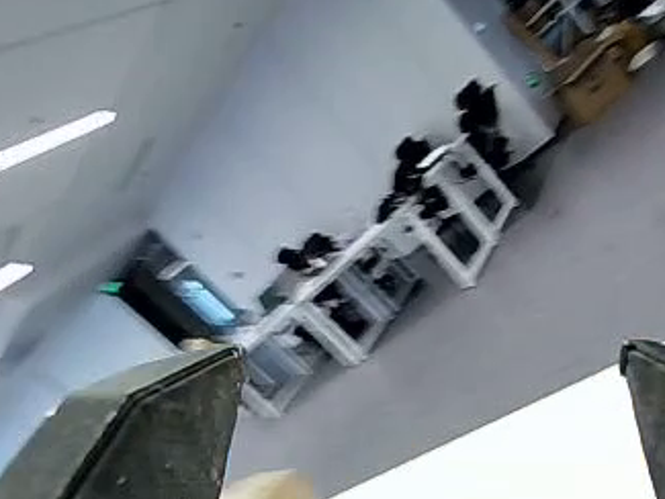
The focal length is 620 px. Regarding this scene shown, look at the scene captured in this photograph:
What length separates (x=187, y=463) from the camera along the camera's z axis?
0.082 metres

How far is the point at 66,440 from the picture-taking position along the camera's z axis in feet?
0.220

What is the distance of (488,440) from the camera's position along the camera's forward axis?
1.858 feet

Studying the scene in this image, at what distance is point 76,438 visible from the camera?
6.7cm

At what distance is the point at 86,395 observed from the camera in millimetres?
75
